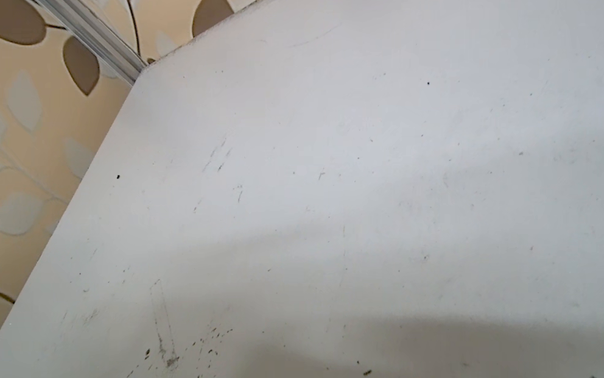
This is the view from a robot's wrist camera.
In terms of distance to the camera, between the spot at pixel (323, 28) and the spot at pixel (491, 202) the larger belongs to the spot at pixel (323, 28).
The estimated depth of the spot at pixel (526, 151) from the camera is 211 mm.
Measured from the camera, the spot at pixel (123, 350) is 318 mm away.
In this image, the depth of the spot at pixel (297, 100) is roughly 373 mm.
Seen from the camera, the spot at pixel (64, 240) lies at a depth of 521 mm.
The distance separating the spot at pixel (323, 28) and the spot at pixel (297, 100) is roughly 94 mm.
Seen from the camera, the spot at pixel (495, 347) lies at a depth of 166 mm.
